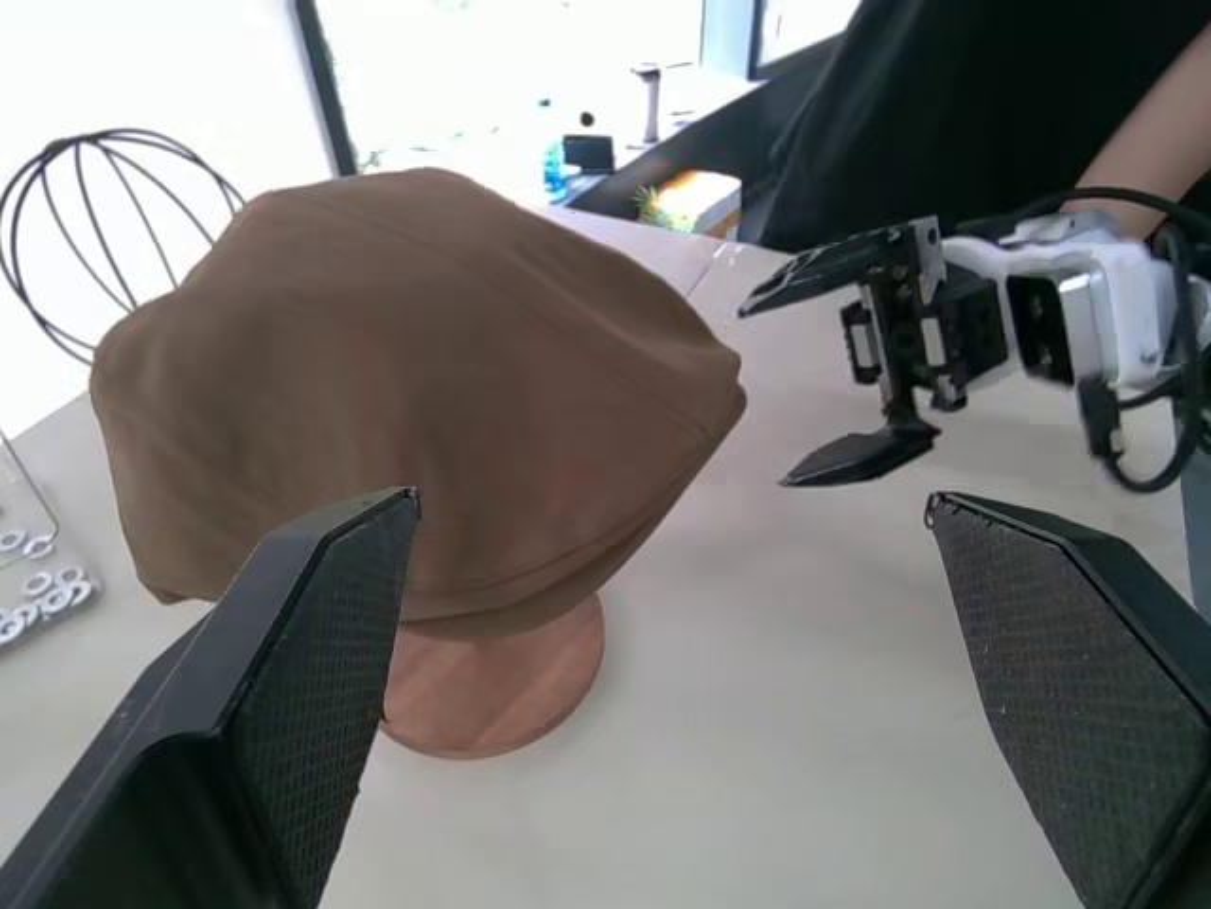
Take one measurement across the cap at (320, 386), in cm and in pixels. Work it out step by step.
True span ~ 21.8 cm
Opposite edges: (97, 358), (721, 438)
Apparent span = sqrt((721 - 97)**2 + (438 - 358)**2) = 629 px
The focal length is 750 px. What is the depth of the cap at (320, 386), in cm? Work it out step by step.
Depth = focal length * true span / apparent span = 750 * 21.8 / 629 = 26.0 cm
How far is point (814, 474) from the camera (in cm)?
35.6
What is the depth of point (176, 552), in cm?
25.6
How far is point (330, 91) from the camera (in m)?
1.01
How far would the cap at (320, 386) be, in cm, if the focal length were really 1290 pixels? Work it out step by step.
Depth = focal length * true span / apparent span = 1290 * 21.8 / 629 = 44.7 cm
